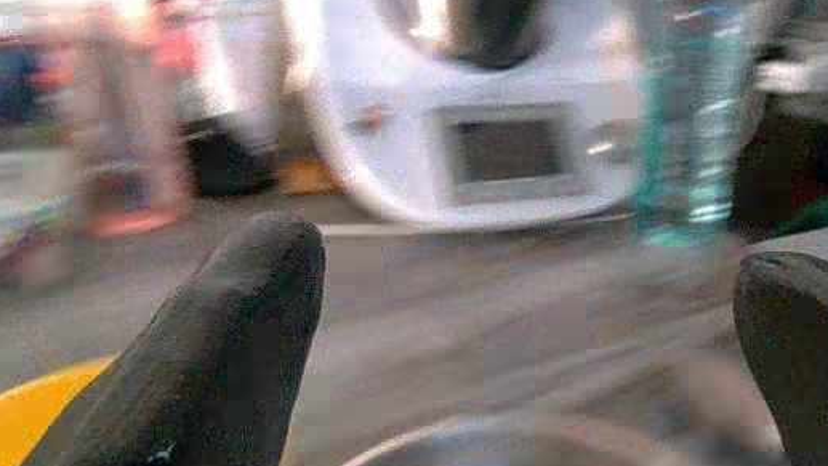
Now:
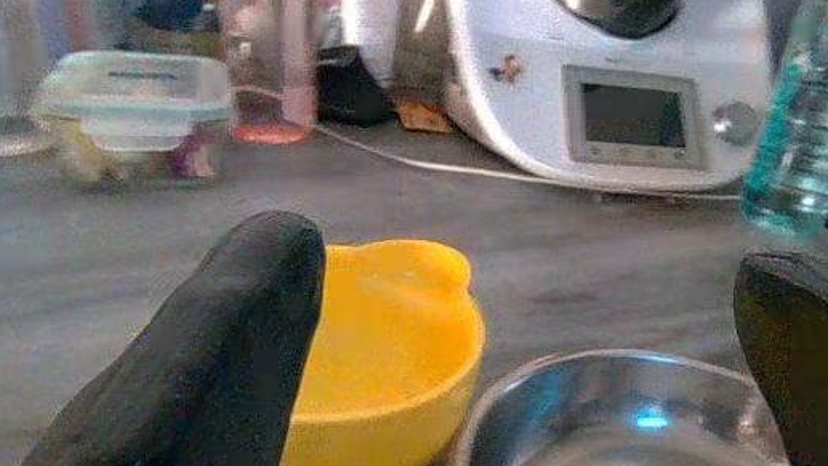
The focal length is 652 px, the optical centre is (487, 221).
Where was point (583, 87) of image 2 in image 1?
[455, 127]
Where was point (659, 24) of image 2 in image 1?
[523, 53]
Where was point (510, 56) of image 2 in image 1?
[376, 106]
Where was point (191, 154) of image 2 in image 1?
[24, 260]
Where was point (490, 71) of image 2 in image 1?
[357, 124]
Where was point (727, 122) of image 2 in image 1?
[606, 142]
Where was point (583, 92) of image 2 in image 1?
[455, 132]
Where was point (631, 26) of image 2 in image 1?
[496, 59]
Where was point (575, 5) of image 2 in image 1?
[438, 45]
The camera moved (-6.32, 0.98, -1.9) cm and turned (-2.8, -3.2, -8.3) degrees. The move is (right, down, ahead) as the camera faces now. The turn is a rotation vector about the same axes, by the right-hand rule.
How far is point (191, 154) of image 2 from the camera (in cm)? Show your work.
Match in image 1: (24, 260)
Lens distortion: small
Corrected for the turn = (24, 260) rotated by (2.8, 3.2, 8.3) degrees = (78, 165)
Disparity in x = 78 - 191 = -113 px
Pixels from centre = 78 - 487 = -409 px
Depth = (focal length * move right - pixels from centre * move ahead) / disparity = (652 * (-6.32) - (-409) * (-1.9)) / (-113) = (-4120.64 - 777.1) / (-113) = -4897.74 / (-113) = 43.3 cm
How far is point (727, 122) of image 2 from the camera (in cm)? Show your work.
Match in image 1: (606, 142)
Lens distortion: small
Corrected for the turn = (606, 142) rotated by (2.8, 3.2, 8.3) degrees = (658, 129)
Disparity in x = 658 - 727 = -69 px
Pixels from centre = 658 - 487 = 171 px
Depth = (focal length * move right - pixels from centre * move ahead) / disparity = (652 * (-6.32) - 171 * (-1.9)) / (-69) = (-4120.64 - (-324.9)) / (-69) = -3795.74 / (-69) = 55.0 cm
